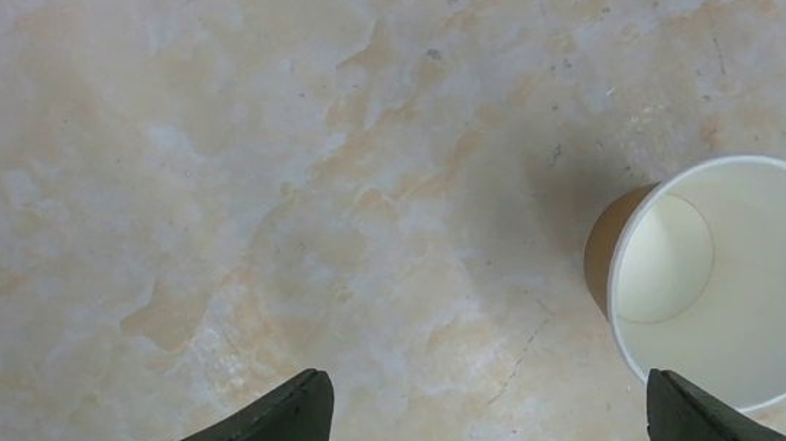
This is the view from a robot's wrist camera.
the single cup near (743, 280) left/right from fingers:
right 11 centimeters
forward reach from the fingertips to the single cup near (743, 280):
10 centimeters
